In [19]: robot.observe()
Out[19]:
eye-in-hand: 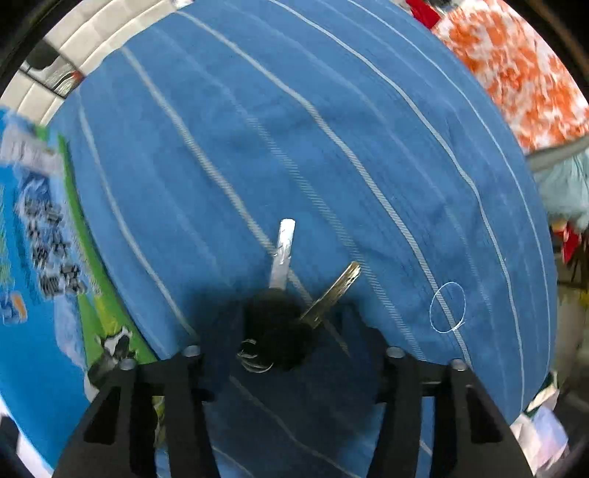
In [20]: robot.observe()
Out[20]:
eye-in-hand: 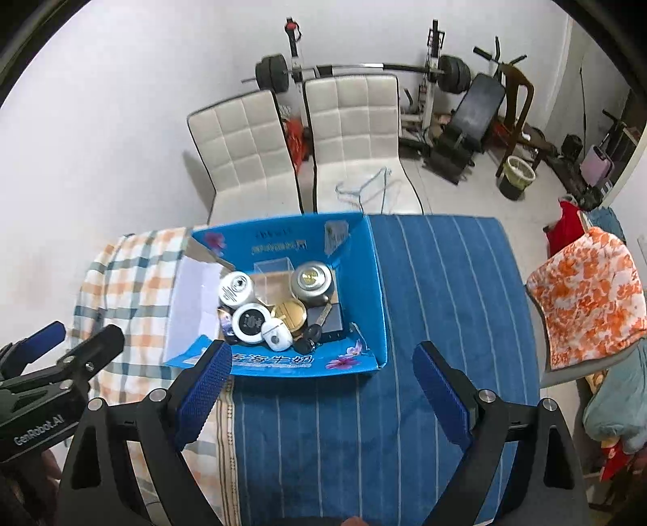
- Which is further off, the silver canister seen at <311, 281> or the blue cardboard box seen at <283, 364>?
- Looks like the silver canister.
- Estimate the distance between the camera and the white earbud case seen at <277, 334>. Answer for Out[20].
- That's 37.8 centimetres.
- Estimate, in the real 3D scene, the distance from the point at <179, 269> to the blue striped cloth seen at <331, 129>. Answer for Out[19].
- It comes to 10.7 centimetres.
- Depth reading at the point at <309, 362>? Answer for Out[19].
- The point at <309, 362> sits about 11.0 centimetres away.
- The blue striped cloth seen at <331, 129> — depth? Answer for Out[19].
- Depth: 10.6 centimetres.
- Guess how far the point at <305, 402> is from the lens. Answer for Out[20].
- The camera is 37.0 centimetres from the point at <305, 402>.
